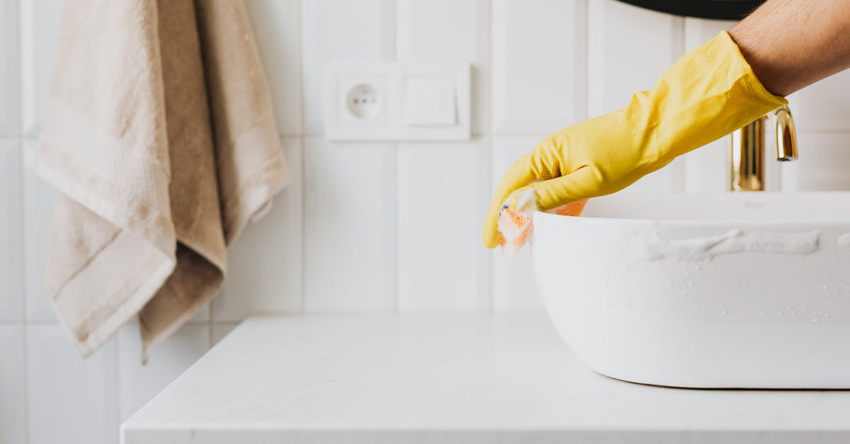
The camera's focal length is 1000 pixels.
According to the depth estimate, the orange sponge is 820 mm from the camera.
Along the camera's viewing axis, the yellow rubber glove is 815 mm out.
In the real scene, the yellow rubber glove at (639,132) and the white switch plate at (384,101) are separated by 335 mm, point to point.
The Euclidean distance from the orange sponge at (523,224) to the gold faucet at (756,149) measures 332 mm.
